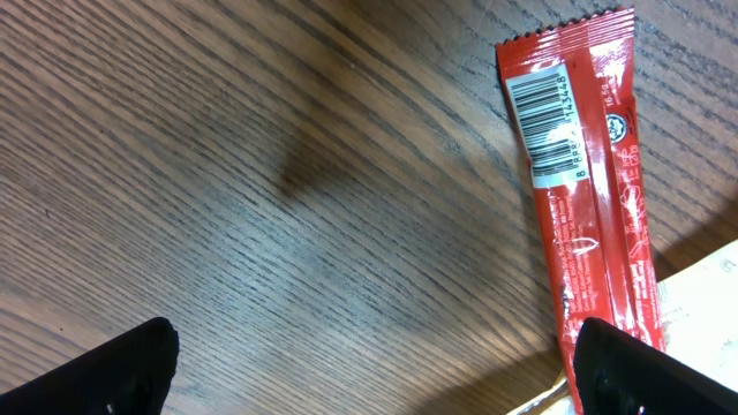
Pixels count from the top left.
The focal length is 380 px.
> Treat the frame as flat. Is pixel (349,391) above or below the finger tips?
Below.
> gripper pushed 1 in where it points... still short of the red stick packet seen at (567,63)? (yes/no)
Yes.
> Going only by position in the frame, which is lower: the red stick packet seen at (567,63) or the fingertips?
The fingertips.
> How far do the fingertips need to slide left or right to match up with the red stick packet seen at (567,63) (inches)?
Right: 2.2 in.
